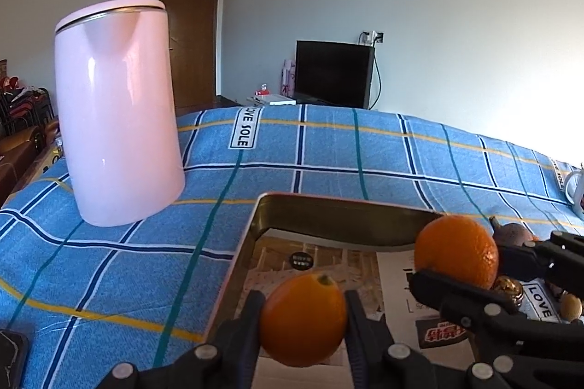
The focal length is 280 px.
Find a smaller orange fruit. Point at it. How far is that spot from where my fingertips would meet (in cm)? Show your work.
Where the fingertips would meet: at (301, 301), depth ≈ 13.1 cm
Smaller orange fruit: at (304, 314), depth ≈ 9.1 cm
Ahead = object depth - fingertip depth = 9.1 - 13.1 = -4.0 cm
Right of the fingertips ≈ 0.1 cm
Down from the fingertips ≈ -0.6 cm
Total distance = √(ahead² + right² + down²) = √((-4.0)² + 0.1² + (-0.6)²) = 4.0 cm
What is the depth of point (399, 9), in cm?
119.0
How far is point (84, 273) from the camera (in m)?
0.178
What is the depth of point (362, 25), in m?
1.457
